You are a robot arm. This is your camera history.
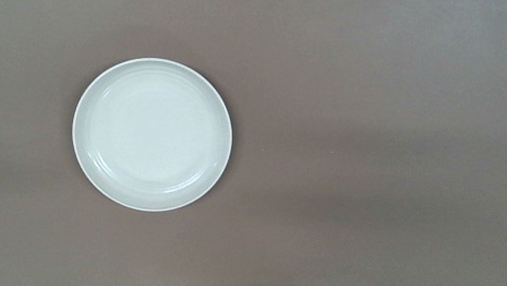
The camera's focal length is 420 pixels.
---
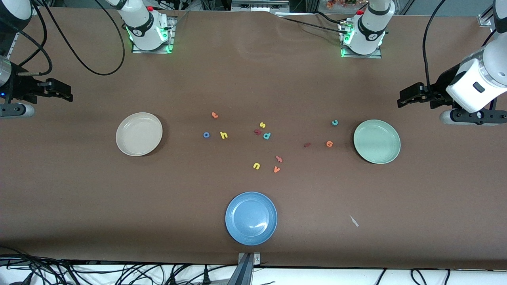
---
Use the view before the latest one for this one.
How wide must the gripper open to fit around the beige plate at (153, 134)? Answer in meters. 0.201
